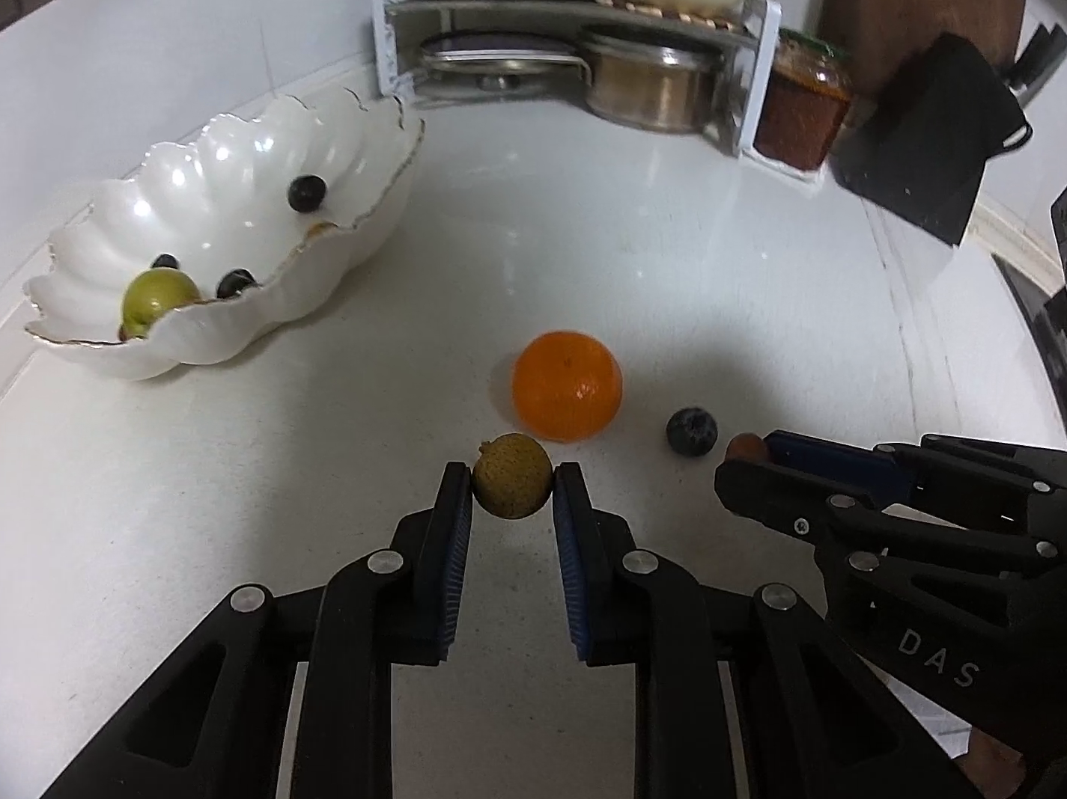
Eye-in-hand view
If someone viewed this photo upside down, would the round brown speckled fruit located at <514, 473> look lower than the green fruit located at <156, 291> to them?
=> No
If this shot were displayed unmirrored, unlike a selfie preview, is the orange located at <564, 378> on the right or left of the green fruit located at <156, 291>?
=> Right
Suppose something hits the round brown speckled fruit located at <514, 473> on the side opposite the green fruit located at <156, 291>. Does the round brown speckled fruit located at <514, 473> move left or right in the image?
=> Left
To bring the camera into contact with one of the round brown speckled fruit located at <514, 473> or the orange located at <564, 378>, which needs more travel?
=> The orange
